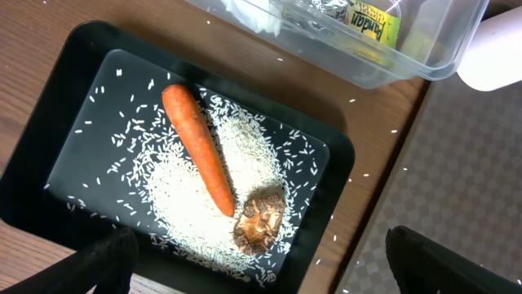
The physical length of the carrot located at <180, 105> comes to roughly 13 centimeters.
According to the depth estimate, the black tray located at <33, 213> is 24 centimeters from the camera.
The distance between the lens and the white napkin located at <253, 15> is 24 centimeters.
